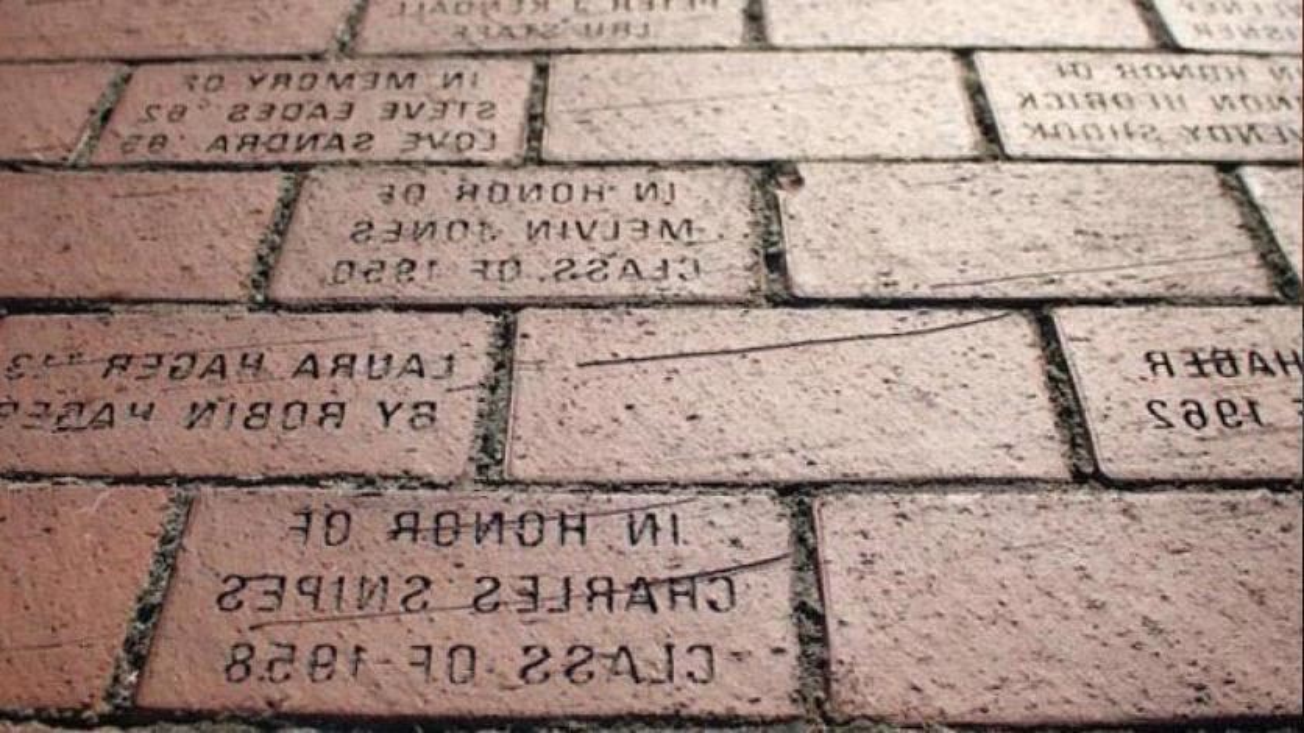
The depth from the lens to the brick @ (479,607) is 53 cm.
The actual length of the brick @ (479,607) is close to 20 cm.
